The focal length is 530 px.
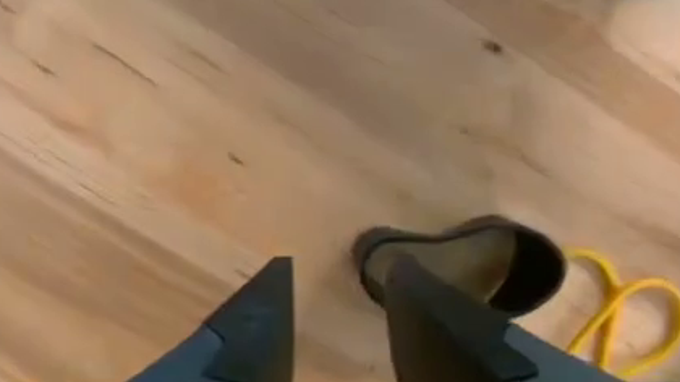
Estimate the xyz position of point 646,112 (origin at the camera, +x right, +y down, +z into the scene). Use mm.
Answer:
(92, -24, 165)

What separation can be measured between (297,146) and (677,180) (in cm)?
11.7

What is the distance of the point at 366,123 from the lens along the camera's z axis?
152 millimetres

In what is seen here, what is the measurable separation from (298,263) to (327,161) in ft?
0.100

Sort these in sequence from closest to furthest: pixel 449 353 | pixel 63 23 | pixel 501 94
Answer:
pixel 449 353 < pixel 63 23 < pixel 501 94

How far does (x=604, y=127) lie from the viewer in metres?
0.163

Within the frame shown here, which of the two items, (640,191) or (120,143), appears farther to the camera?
(640,191)

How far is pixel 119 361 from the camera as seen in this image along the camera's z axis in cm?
14.5

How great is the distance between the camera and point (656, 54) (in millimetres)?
164

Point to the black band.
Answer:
(465, 259)

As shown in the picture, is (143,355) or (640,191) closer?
(143,355)

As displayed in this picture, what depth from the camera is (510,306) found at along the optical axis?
15.2 centimetres

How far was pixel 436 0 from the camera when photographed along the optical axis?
152mm

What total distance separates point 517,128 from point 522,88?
0.47 inches

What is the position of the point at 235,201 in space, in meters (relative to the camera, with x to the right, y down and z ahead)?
(-0.030, 0.003, 0.147)

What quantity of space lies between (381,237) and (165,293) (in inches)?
2.51

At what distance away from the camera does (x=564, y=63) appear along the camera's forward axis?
0.523ft

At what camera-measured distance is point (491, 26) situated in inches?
6.11
